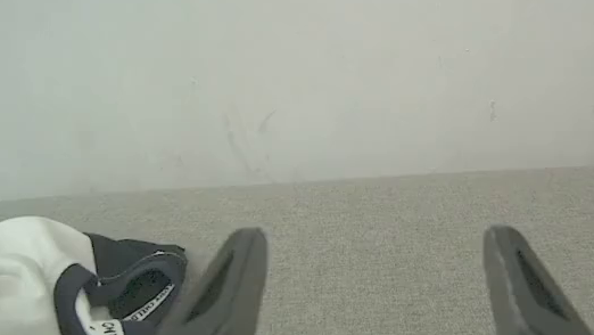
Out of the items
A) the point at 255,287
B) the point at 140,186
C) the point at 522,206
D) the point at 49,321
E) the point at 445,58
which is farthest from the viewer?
the point at 140,186

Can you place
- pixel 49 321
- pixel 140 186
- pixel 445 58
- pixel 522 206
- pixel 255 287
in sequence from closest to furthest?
pixel 255 287, pixel 49 321, pixel 522 206, pixel 445 58, pixel 140 186

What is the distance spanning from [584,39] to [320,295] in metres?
0.361

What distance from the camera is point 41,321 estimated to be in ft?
0.882

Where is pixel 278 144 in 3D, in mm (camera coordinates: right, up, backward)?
(-18, 23, -578)

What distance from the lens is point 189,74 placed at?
547 mm

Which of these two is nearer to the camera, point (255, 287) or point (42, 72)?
point (255, 287)

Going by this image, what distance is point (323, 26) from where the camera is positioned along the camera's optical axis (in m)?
0.508

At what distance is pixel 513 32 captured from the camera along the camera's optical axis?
1.606 ft

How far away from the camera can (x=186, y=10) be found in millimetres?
514

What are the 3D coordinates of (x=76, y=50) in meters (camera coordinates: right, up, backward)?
(-0.198, 0.106, -0.545)

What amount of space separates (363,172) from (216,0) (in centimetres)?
22.0

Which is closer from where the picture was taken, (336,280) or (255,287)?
(255,287)

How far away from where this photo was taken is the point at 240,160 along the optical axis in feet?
1.946

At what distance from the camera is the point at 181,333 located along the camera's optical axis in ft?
0.270

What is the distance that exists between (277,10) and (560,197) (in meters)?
0.290

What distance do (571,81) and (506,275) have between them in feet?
1.626

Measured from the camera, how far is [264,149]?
0.583m

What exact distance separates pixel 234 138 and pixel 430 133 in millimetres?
197

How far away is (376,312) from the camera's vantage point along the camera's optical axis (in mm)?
293

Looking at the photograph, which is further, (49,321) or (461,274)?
(461,274)

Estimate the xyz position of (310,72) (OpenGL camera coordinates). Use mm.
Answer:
(12, 89, -533)

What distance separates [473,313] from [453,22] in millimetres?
300
